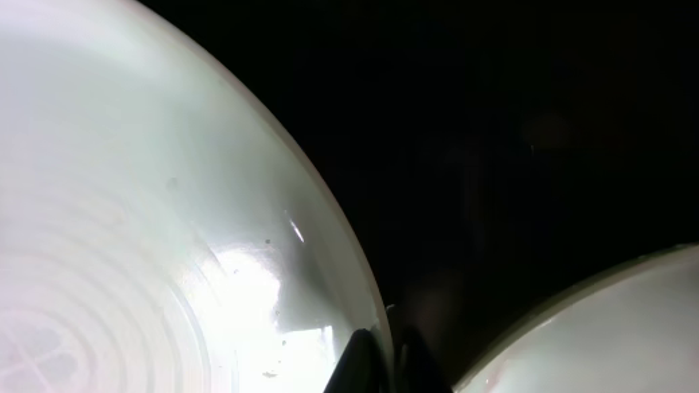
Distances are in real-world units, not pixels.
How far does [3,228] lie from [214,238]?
0.154 feet

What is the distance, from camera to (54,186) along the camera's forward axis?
9.8cm

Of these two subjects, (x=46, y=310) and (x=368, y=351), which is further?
(x=46, y=310)

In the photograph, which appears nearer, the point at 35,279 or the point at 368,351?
the point at 368,351

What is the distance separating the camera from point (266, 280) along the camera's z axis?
4.03 inches

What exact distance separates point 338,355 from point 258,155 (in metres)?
0.052

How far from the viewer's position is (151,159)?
0.317 feet

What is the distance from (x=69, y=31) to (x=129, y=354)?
0.074 metres

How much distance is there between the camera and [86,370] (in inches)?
4.42

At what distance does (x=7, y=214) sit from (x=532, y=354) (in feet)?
0.444

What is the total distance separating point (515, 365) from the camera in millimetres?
120

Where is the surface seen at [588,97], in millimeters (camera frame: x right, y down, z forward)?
(56, -23, 99)

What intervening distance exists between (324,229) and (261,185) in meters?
0.017

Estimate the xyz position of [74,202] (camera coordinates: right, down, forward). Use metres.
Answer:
(-0.060, 0.001, 0.099)

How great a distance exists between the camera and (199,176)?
0.320 feet

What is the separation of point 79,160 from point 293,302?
0.056 meters

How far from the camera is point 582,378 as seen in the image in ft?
0.396

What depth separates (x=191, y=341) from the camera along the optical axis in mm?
107

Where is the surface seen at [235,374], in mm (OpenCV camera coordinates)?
(-28, 44, 109)

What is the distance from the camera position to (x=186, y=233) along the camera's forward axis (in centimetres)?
10.0
